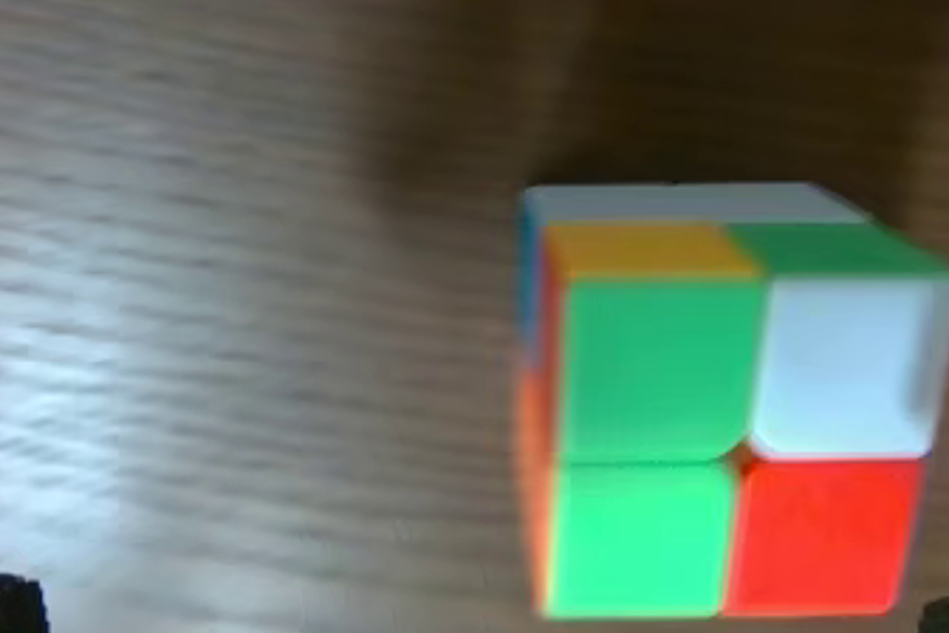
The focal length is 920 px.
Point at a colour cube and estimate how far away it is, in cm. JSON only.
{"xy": [741, 326], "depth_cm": 11.0}
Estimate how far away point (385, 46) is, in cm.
14.6
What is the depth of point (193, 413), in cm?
16.7
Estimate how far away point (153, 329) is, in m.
0.161
